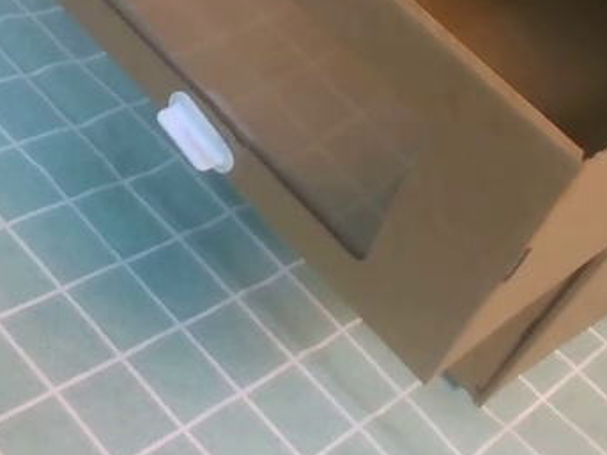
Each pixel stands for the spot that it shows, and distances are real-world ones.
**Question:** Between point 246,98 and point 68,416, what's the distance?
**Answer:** 18.1 centimeters.

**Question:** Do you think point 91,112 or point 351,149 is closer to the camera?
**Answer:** Point 351,149.

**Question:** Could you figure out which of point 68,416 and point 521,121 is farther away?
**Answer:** Point 68,416.

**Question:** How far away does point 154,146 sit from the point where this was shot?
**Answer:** 63.2 centimeters.

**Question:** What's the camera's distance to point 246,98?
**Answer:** 39.3 centimeters.

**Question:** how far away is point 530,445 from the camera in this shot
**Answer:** 57.4 centimeters.

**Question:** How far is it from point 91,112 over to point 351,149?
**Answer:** 30.8 centimeters.

